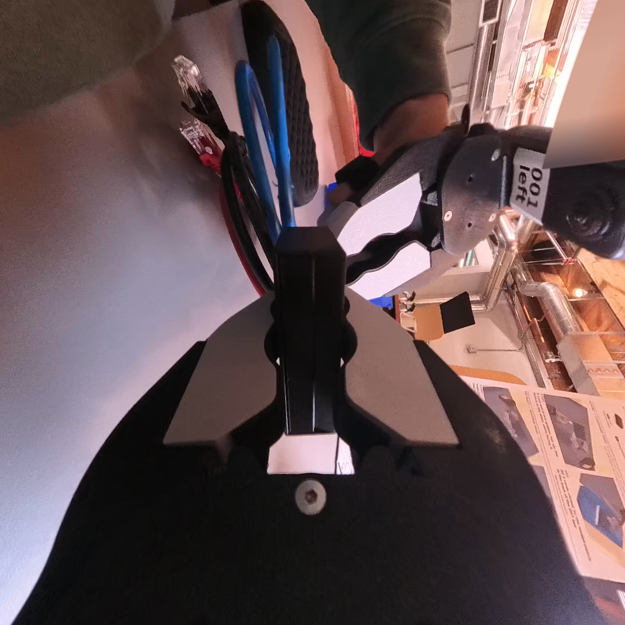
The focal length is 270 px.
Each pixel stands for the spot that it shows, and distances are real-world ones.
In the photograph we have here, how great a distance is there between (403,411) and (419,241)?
14.4cm

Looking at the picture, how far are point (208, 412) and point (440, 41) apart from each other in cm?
28.1

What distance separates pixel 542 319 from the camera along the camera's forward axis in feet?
13.032

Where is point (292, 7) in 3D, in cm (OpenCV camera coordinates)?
(-2.8, -41.5, 36.0)

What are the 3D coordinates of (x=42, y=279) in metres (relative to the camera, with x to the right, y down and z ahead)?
(-0.096, -0.011, 0.093)

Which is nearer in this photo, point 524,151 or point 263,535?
point 263,535

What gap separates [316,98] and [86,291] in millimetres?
512

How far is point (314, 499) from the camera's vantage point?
52mm

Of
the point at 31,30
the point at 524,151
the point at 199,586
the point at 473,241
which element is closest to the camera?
the point at 199,586

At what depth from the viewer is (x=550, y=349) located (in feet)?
12.176

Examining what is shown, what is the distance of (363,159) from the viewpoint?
6.61 inches

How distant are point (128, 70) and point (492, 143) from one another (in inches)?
7.68

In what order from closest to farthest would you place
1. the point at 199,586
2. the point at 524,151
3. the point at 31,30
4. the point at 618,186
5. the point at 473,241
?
the point at 199,586 → the point at 31,30 → the point at 618,186 → the point at 524,151 → the point at 473,241

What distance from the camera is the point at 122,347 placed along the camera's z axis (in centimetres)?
12.0

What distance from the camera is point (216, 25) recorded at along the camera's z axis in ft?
0.647

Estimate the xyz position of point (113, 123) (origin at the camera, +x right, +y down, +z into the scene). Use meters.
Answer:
(-0.091, -0.086, 0.120)

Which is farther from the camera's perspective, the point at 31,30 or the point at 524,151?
the point at 524,151

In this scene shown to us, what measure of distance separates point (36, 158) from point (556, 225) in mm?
236

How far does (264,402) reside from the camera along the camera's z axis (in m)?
0.072

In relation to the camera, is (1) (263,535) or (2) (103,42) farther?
(2) (103,42)

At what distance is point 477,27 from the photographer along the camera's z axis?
4437 millimetres

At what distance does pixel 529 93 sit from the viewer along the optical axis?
13.930 feet

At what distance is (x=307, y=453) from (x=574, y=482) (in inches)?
18.76
